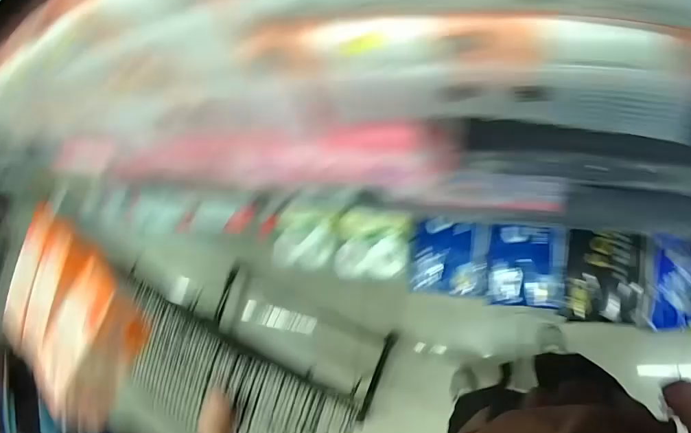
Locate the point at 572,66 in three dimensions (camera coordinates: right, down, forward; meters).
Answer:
(0.132, -0.092, 0.216)

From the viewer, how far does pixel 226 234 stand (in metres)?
1.766

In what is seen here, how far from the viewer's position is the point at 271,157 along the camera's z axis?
0.581m

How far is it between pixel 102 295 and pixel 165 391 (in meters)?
0.369

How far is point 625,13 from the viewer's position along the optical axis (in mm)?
161

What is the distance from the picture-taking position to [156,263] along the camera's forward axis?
1798mm

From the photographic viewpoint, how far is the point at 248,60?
297 millimetres

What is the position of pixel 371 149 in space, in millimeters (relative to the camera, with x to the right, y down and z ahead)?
(31, -80, 502)

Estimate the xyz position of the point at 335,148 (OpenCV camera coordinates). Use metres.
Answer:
(-0.014, -0.082, 0.514)

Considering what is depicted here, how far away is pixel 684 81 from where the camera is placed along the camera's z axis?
189mm

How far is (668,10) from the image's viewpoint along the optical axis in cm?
14.3

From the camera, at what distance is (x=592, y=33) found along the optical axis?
18.9 cm

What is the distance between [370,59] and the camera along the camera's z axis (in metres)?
0.271
